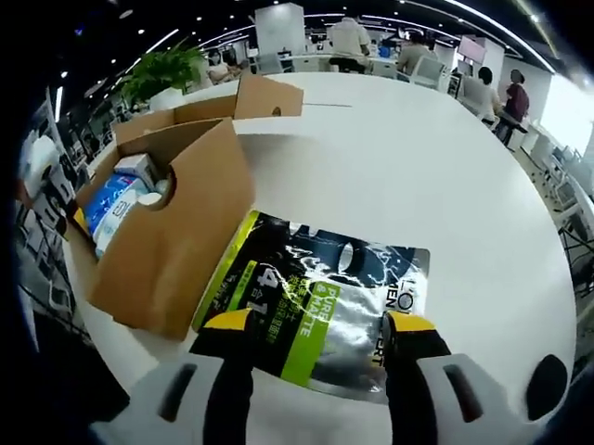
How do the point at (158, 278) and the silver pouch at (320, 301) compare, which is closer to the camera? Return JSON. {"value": "point at (158, 278)"}
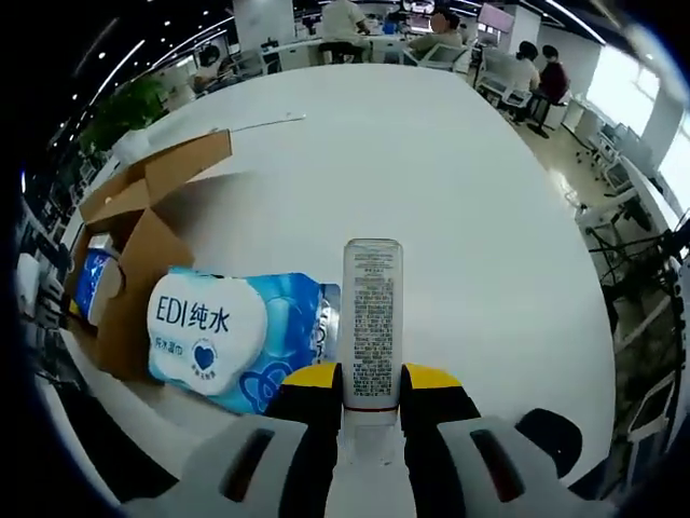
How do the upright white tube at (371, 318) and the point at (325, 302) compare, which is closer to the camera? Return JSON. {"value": "upright white tube at (371, 318)"}
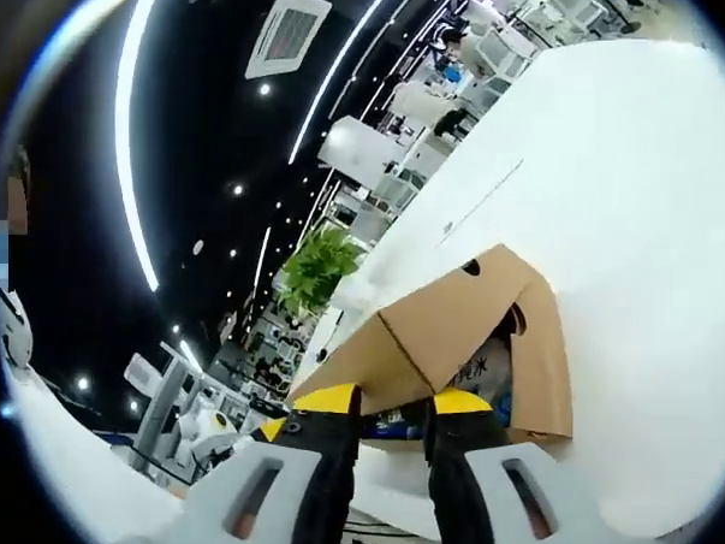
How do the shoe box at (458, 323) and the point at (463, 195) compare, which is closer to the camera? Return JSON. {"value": "shoe box at (458, 323)"}
